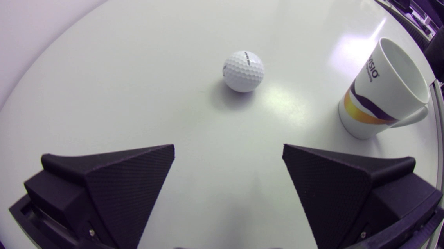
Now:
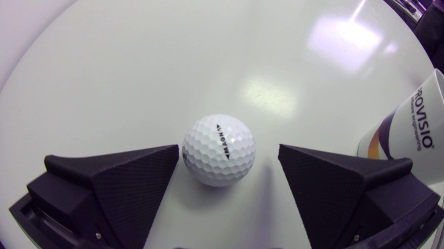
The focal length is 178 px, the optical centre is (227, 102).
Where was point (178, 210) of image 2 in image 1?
[209, 111]
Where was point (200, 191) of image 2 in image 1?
[226, 101]
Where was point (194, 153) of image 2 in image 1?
[230, 64]
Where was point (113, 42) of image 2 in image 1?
[172, 18]
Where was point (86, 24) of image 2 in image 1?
[146, 4]
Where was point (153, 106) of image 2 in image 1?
[202, 55]
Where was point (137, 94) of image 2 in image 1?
[192, 48]
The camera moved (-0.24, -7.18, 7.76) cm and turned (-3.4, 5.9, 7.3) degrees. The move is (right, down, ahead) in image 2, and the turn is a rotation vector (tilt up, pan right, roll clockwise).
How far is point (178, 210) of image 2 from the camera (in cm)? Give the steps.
In image 1: (209, 111)
Lens distortion: too large to triangulate
Depth by eye ≈ 10.2 cm
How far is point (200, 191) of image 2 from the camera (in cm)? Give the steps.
In image 1: (226, 101)
Lens distortion: too large to triangulate
Depth by eye ≈ 11.0 cm
